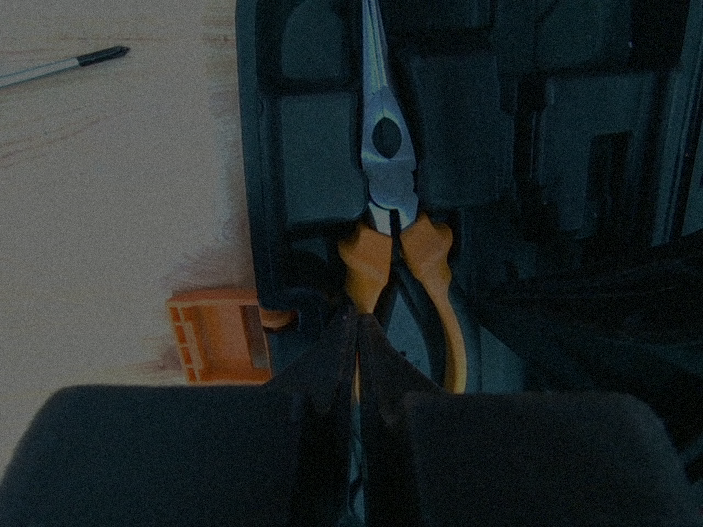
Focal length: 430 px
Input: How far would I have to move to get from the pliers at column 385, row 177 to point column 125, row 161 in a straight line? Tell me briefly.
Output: About 87 mm.
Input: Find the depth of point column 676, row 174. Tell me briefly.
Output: Roughly 152 mm from the viewpoint.
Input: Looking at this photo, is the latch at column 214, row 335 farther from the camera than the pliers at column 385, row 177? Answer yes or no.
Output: yes
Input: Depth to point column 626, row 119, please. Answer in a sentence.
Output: That's 146 mm.
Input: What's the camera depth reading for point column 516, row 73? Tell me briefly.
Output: Around 151 mm.
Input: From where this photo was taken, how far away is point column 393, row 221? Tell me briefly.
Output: About 147 mm from the camera.
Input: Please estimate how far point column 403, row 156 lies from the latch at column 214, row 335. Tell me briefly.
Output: approx 98 mm
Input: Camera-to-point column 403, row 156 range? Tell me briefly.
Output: Around 139 mm.
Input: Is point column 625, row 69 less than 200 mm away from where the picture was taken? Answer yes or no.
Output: yes
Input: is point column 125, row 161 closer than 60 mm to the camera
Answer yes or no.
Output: no
